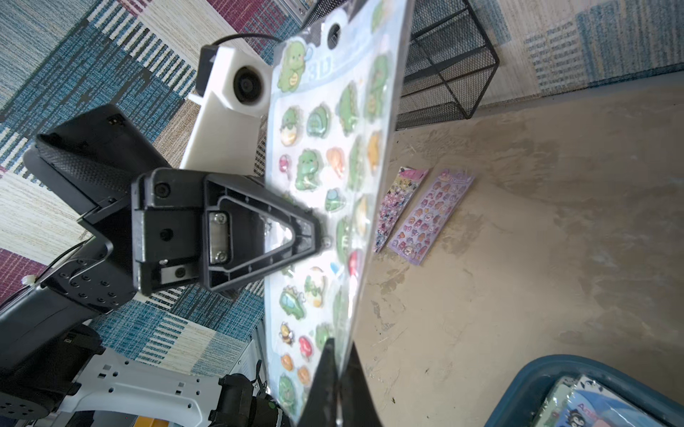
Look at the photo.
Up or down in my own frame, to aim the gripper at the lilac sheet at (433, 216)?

down

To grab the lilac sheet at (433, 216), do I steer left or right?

right

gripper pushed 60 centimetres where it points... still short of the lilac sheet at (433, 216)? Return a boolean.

false

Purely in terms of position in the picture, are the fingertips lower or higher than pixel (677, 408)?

higher

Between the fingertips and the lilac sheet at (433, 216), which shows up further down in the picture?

the fingertips

